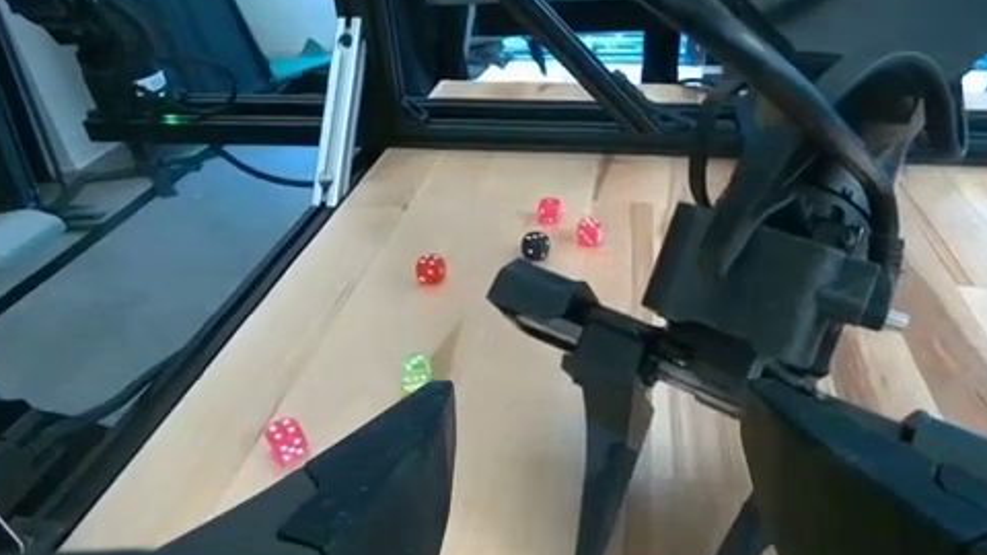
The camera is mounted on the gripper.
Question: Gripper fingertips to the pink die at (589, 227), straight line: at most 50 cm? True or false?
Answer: True.

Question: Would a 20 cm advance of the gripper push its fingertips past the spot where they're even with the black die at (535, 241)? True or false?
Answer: False.

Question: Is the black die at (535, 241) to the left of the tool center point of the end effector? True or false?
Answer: True.

